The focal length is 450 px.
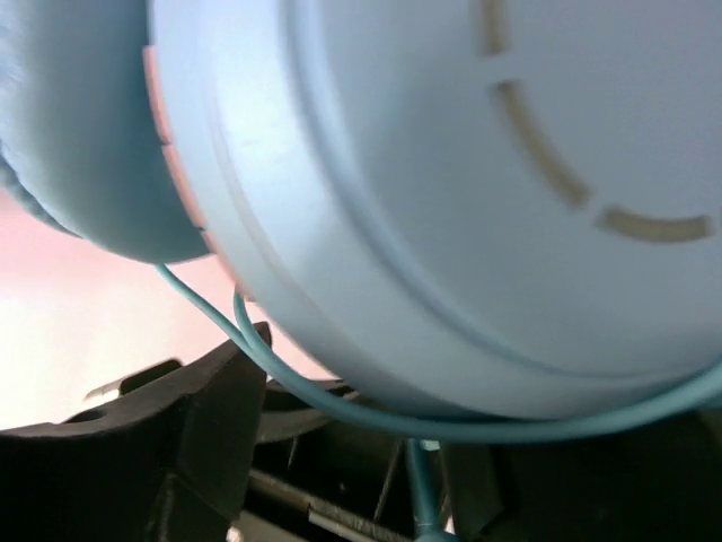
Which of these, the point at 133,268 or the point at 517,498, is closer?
the point at 517,498

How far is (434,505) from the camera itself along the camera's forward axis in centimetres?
16.0

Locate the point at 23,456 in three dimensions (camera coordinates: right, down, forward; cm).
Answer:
(-3.5, 1.9, 4.5)

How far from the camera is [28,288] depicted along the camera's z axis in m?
0.649

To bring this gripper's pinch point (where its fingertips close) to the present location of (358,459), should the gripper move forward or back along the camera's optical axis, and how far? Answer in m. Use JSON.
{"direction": "forward", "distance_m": 0.025}

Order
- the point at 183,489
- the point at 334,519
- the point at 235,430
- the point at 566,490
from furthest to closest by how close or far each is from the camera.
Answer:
the point at 334,519, the point at 235,430, the point at 183,489, the point at 566,490

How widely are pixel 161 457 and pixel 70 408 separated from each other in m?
0.702

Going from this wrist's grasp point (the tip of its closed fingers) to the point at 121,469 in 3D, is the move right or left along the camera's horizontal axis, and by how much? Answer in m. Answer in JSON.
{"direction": "left", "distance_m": 0.028}

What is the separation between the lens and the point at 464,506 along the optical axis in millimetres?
103

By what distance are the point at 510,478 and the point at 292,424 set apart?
0.123m

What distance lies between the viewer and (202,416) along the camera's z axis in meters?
0.090

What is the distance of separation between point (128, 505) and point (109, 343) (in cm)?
68.4

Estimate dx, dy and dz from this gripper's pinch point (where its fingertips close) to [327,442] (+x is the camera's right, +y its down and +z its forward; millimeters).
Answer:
(-9, 48, 29)

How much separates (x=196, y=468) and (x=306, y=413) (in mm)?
101

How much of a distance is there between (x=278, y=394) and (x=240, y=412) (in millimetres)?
112

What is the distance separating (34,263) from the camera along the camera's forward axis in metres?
0.653

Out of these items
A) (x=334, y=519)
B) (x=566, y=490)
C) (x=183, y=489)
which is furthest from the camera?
(x=334, y=519)

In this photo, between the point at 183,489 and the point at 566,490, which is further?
the point at 183,489

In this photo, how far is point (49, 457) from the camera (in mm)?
48

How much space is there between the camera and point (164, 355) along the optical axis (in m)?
0.658

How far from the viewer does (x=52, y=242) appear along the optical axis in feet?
2.157

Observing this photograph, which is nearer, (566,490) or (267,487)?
(566,490)

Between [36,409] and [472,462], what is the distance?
0.741 meters

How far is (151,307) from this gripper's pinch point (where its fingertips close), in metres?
0.601

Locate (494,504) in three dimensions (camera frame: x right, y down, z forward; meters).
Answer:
(0.023, 0.040, 0.077)

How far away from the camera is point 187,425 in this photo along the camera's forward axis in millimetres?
83

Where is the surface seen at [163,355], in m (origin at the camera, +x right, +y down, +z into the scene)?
(-0.297, 0.120, 0.658)
